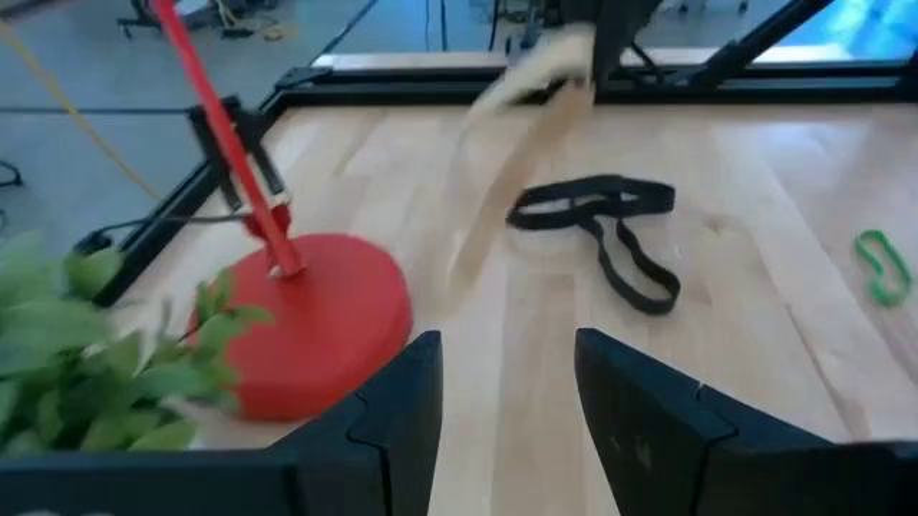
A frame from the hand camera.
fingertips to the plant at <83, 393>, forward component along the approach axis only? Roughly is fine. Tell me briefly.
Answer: Roughly 3 centimetres ahead of the tips.
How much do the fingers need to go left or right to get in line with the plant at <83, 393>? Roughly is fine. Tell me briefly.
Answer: For the plant at <83, 393>: 14 centimetres left.
